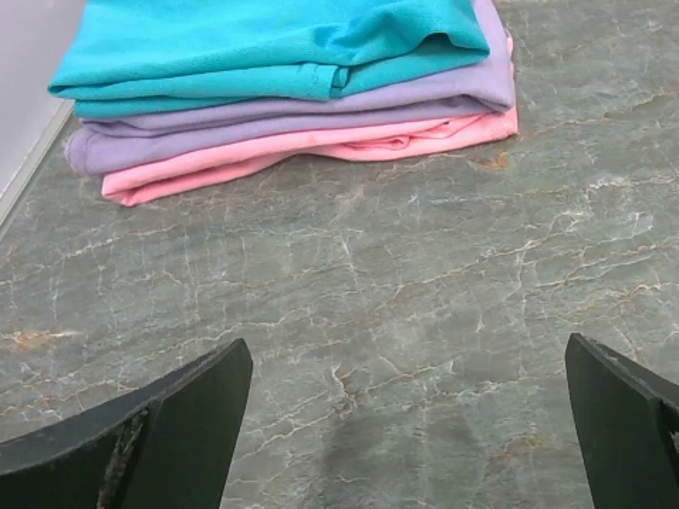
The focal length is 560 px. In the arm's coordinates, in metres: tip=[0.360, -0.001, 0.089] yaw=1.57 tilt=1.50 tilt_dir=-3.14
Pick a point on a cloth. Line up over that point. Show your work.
Cloth: pixel (195, 24)
Going straight down, the gripper lands at: (428, 450)
Offset right in the image ≈ -0.112 m
Offset up in the image ≈ 0.206 m
Image right, in the arm's axes = (cos(yaw), sin(yaw)) = (cos(1.57), sin(1.57)) = (0.001, 1.000)
Image up, in the arm's axes = (-sin(yaw), cos(yaw)) = (-1.000, 0.001)
Move = offset right × image right + offset up × image up = -0.112 × (0.001, 1.000) + 0.206 × (-1.000, 0.001) = (-0.206, -0.112) m
Target = tip + move = (0.360, -0.001) + (-0.206, -0.112) = (0.154, -0.113) m
Length of the move = √((-0.206)² + (-0.112)²) = 0.234 m
Lined up to begin with (within 0.02 m)? 0.234 ≥ 0.02, so no
